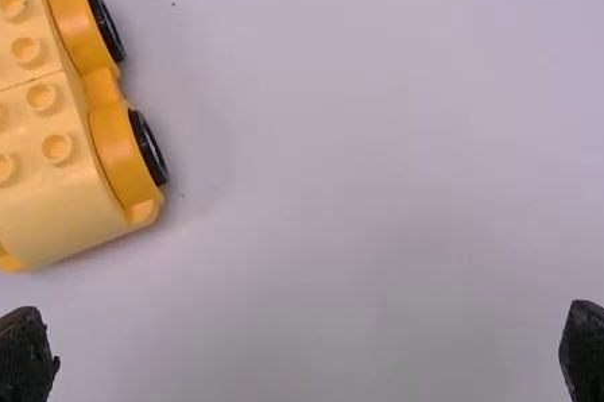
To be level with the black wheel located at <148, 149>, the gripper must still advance 0.072 m.
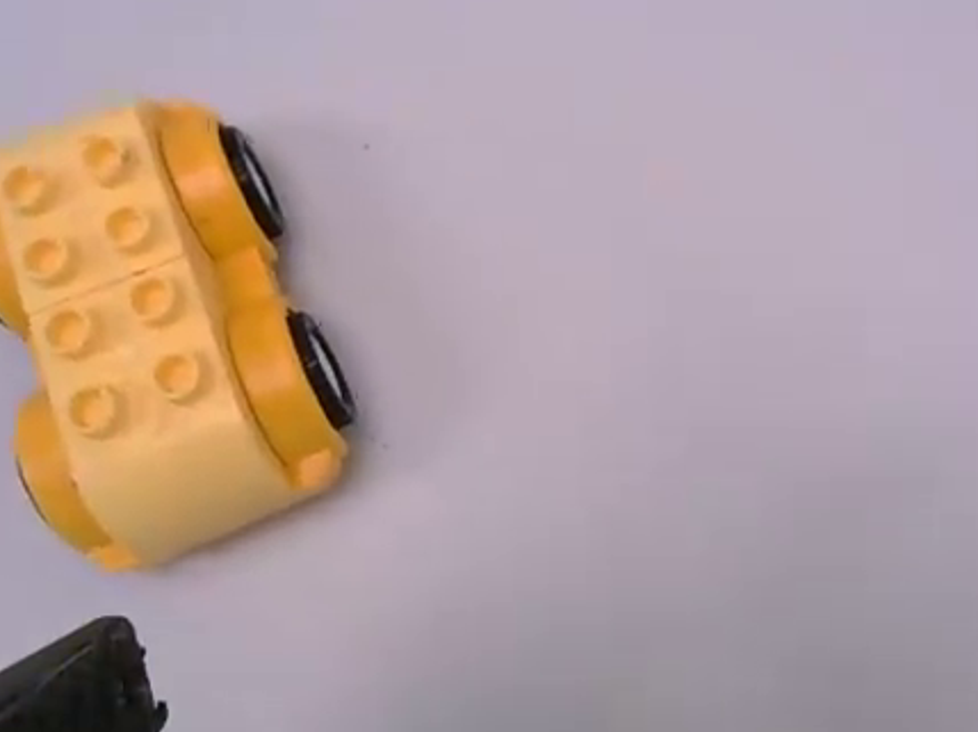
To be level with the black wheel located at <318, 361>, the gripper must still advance 0.085 m.
